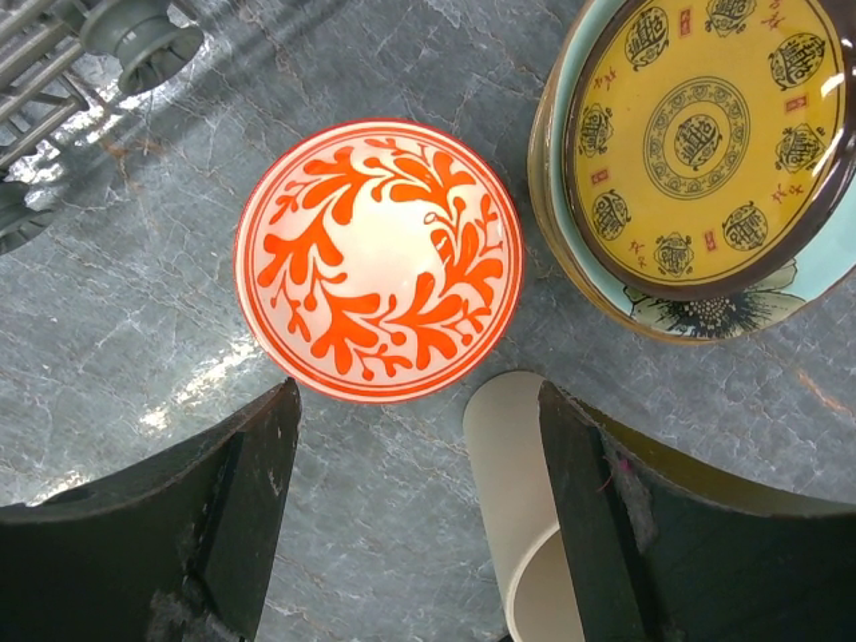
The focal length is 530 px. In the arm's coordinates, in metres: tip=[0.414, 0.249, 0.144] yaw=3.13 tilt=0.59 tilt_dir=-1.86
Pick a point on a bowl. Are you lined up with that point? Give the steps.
Bowl: pixel (379, 241)
Going straight down, the gripper lands at: (379, 298)
Gap right in the image ≈ 0.001 m
Gap up in the image ≈ 0.027 m
Image right, in the arm's axes = (cos(yaw), sin(yaw)) = (cos(3.13), sin(3.13)) = (-1.000, 0.012)
Image up, in the arm's axes = (-sin(yaw), cos(yaw)) = (-0.012, -1.000)
Move = gap right * image right + gap up * image up = 0.001 * (-1.000, 0.012) + 0.027 * (-0.012, -1.000) = (-0.001, -0.027) m
Target = tip + move = (0.414, 0.249) + (-0.001, -0.027) = (0.413, 0.222) m
Distance to move = sqrt((-0.001)^2 + (-0.027)^2) = 0.027 m
Lined up (within 0.02 m)? 0.027 >= 0.02, so no
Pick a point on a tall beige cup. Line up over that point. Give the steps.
Tall beige cup: pixel (500, 415)
Going straight down, the gripper lands at: (379, 298)
Gap right in the image ≈ 0.055 m
Gap up in the image ≈ -0.055 m
Image right, in the arm's axes = (cos(yaw), sin(yaw)) = (cos(3.13), sin(3.13)) = (-1.000, 0.012)
Image up, in the arm's axes = (-sin(yaw), cos(yaw)) = (-0.012, -1.000)
Move = gap right * image right + gap up * image up = 0.055 * (-1.000, 0.012) + (-0.055) * (-0.012, -1.000) = (-0.054, 0.056) m
Target = tip + move = (0.414, 0.249) + (-0.054, 0.056) = (0.360, 0.305) m
Distance to move = sqrt((-0.054)^2 + 0.056^2) = 0.078 m
Lined up before moving (within 0.02 m)? 0.078 >= 0.02, so no
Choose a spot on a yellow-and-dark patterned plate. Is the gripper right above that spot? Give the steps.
Yellow-and-dark patterned plate: pixel (709, 154)
Going straight down, the gripper lands at: (379, 298)
Gap right in the image ≈ 0.158 m
Gap up in the image ≈ 0.066 m
Image right, in the arm's axes = (cos(yaw), sin(yaw)) = (cos(3.13), sin(3.13)) = (-1.000, 0.012)
Image up, in the arm's axes = (-sin(yaw), cos(yaw)) = (-0.012, -1.000)
Move = gap right * image right + gap up * image up = 0.158 * (-1.000, 0.012) + 0.066 * (-0.012, -1.000) = (-0.159, -0.064) m
Target = tip + move = (0.414, 0.249) + (-0.159, -0.064) = (0.255, 0.185) m
Distance to move = sqrt((-0.159)^2 + (-0.064)^2) = 0.171 m
Lined up (within 0.02 m)? 0.171 >= 0.02, so no
